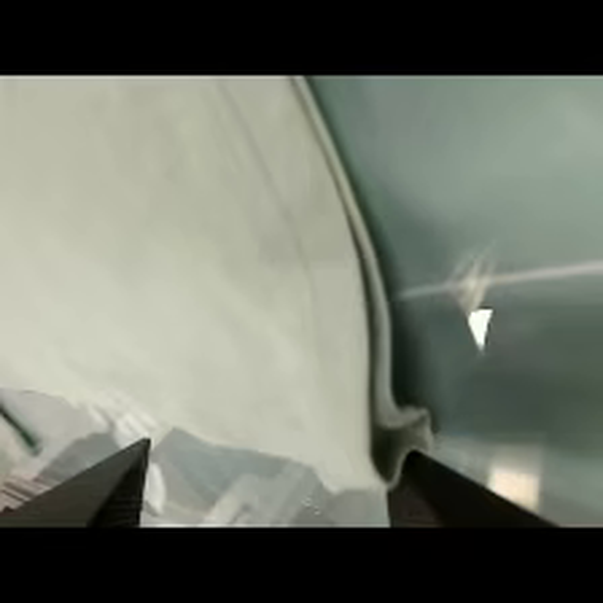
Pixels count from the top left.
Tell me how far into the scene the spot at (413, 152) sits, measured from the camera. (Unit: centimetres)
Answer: 12.2 cm.
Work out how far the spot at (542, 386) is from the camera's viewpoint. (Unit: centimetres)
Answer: 14.1 cm.
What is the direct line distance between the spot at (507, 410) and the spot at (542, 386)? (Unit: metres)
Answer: 0.014 m.
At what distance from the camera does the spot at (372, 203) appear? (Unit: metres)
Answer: 0.136 m.
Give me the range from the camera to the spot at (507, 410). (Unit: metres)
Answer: 0.153 m.
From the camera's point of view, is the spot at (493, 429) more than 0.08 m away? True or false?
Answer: True.
